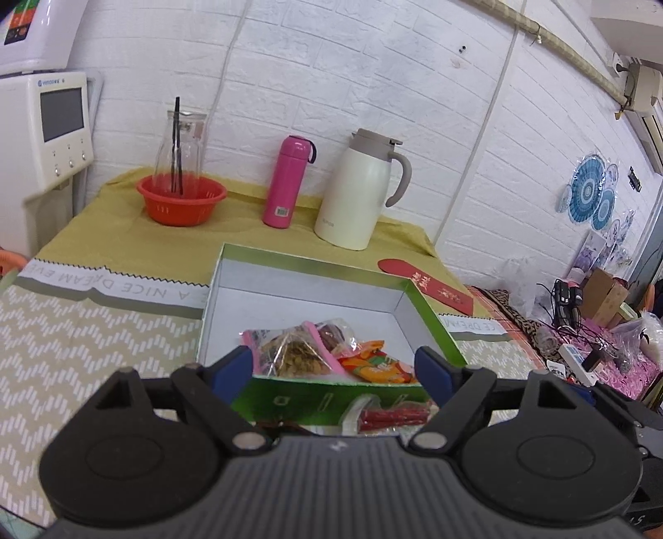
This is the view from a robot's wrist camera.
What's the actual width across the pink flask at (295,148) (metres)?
0.062 metres
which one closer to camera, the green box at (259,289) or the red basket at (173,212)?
The green box
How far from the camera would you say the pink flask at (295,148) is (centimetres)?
58.9 centimetres
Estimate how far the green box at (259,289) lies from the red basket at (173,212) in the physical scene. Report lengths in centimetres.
23.7 centimetres
